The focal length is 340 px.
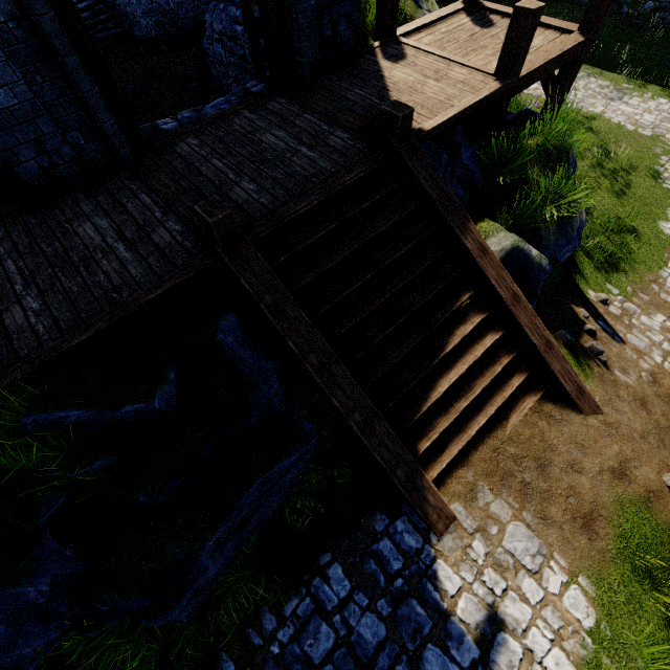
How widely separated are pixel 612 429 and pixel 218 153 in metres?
7.53

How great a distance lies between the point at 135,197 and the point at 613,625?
26.5 feet

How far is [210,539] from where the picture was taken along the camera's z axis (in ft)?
10.9

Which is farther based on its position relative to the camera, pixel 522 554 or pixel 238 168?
pixel 238 168

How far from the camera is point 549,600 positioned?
3.93 metres

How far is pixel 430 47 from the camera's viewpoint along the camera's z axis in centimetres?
680

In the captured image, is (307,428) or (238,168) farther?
(238,168)

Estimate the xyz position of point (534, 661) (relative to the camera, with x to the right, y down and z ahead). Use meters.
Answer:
(2.17, 3.54, 3.64)

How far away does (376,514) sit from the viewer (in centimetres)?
440

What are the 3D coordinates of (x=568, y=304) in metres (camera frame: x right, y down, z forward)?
(5.14, -0.68, 7.36)

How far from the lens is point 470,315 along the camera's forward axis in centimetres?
511

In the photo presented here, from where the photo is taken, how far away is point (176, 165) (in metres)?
5.12

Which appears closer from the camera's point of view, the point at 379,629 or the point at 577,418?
the point at 379,629

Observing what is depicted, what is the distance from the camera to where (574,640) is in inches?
146

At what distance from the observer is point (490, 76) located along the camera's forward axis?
614cm

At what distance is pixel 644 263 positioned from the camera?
8883 mm

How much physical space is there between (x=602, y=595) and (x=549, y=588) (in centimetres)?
64

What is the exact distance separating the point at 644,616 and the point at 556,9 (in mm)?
26544

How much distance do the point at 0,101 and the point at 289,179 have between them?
3.38 m

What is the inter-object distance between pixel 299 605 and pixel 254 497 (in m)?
1.51

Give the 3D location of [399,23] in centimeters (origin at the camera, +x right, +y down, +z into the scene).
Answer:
(156, -755, 812)
